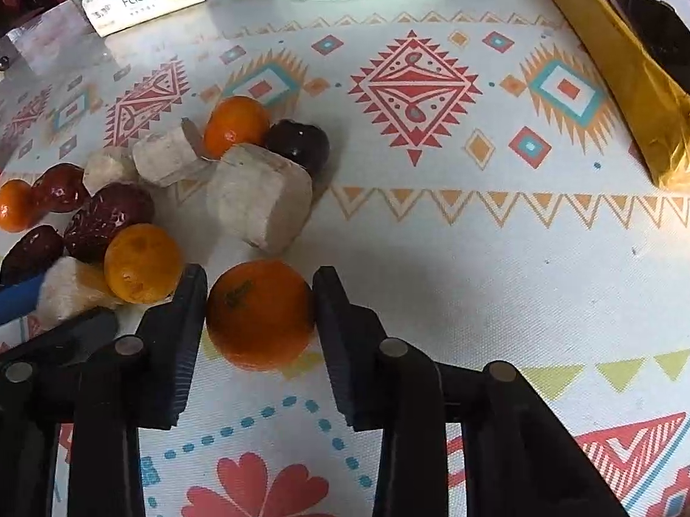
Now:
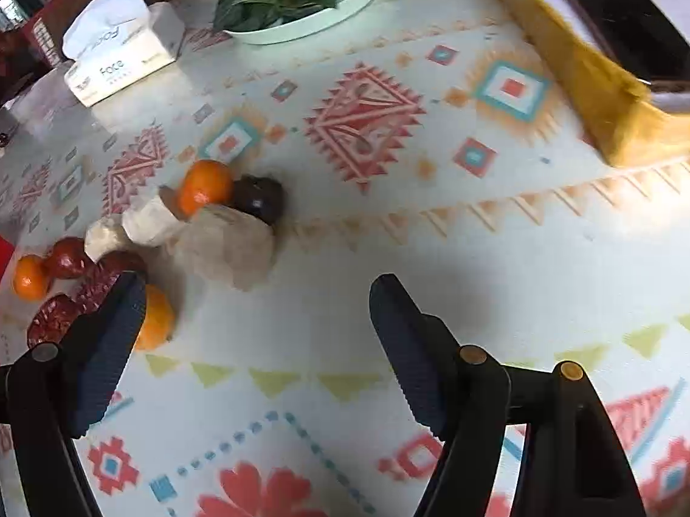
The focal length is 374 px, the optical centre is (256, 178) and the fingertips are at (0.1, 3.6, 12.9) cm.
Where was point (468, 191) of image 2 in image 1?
[523, 180]
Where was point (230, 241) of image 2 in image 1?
[268, 188]
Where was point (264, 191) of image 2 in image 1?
[304, 141]
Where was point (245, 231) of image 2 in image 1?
[286, 179]
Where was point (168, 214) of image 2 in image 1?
[189, 151]
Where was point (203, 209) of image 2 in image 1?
[239, 148]
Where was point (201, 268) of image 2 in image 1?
[224, 216]
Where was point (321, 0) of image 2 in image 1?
out of view
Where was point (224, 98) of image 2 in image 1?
[258, 42]
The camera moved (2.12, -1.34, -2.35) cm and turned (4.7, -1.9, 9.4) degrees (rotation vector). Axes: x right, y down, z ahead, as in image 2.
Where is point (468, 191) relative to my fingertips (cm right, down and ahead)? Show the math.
Match in image 1: (523, 180)
Lens distortion: too large to triangulate
Estimated depth ≈ 14.8 cm
Right of the camera ≈ 9.5 cm
Down from the camera ≈ 0.6 cm
From the fingertips = (right, down, depth) - fingertips = (9.5, 0.6, 14.8) - (0.1, 3.6, 12.9) = (9.4, -3.0, 1.9) cm
Between the fingers? no
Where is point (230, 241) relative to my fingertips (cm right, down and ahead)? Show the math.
Match in image 1: (268, 188)
Lens distortion: small
Corrected for the turn = (268, 188) rotated by (-4.7, 1.9, -9.4) degrees = (284, 216)
Parallax in x = 284 - 230 = 54 px
Pixels from centre = 284 - 256 = 28 px
Depth = (focal length · move right - pixels from centre · move ahead) / parallax = (374 · 2.12 - 28 · (-2.35)) / 54 = (792.88 - (-65.8)) / 54 = 858.68 / 54 = 15.9 cm
Right of the camera = (x - centre x) · depth / focal length = (230 - 256) · 15.9 / 374 = -1.1 cm
Down from the camera = (y - centre y) · depth / focal length = (241 - 178) · 15.9 / 374 = 2.7 cm
From the fingertips = (right, down, depth) - fingertips = (-1.1, 2.7, 15.9) - (0.1, 3.6, 12.9) = (-1.2, -0.9, 3.0) cm
Between the fingers? no
